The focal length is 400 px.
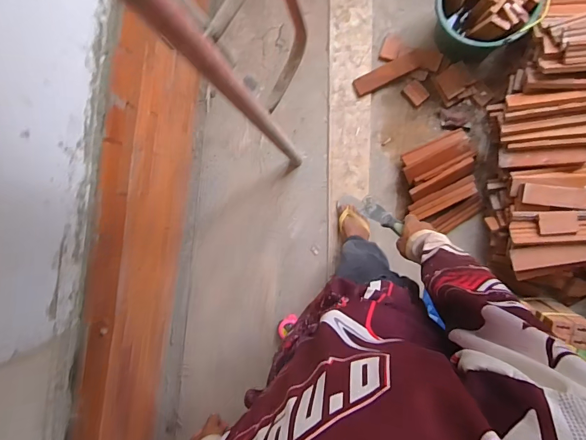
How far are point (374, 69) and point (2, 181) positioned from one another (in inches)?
46.27

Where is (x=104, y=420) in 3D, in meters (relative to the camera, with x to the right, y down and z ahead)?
(-0.525, 0.557, 1.099)

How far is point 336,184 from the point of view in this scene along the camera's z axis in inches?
57.40

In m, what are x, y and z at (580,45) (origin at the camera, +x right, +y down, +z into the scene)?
(0.793, -0.480, 1.091)

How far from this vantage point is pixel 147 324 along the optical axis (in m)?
1.325

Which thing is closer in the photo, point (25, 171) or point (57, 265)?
point (25, 171)

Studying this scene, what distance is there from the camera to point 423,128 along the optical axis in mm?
1433

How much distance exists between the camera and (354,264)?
754 millimetres

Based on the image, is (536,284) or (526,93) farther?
(536,284)

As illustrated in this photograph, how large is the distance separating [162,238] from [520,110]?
3.974ft

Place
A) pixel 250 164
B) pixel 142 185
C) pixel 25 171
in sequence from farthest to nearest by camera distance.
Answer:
pixel 250 164 → pixel 142 185 → pixel 25 171

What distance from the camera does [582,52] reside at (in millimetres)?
1098

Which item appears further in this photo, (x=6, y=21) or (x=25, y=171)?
(x=25, y=171)

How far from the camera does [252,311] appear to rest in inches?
59.50

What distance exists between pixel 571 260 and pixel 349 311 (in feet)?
3.467

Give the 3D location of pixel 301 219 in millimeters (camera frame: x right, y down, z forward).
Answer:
(31, -3, 1498)

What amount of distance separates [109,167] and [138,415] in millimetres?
845

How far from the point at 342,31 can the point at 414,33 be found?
0.253 metres

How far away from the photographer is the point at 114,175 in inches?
40.52

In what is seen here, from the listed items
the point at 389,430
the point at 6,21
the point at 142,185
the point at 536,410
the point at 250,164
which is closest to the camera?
the point at 536,410

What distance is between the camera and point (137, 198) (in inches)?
45.58

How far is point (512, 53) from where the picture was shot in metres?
1.327

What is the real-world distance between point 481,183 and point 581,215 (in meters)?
0.335
